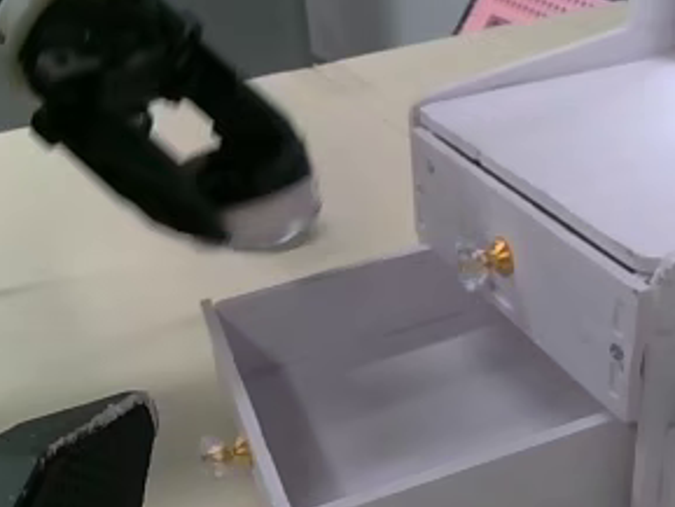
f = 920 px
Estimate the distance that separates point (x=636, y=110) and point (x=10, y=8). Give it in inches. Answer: 9 inches
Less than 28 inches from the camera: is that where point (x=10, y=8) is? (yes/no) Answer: Yes
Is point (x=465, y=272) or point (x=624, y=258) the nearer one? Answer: Point (x=624, y=258)
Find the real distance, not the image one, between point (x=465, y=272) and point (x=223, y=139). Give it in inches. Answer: 4 inches
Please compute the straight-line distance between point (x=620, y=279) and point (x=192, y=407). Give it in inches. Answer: 9 inches
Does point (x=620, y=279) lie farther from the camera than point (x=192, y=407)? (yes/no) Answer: No
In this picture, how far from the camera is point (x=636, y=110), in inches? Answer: 14 inches
